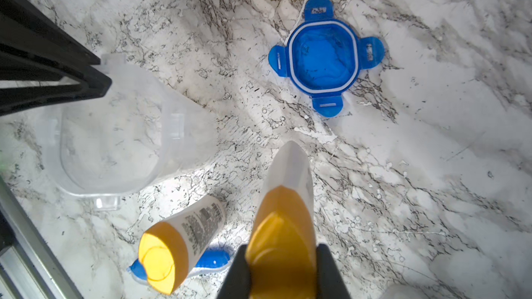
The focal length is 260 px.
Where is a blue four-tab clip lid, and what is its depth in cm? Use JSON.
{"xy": [324, 56], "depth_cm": 29.5}
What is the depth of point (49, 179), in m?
0.30
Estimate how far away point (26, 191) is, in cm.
29.8
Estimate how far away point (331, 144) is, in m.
0.29
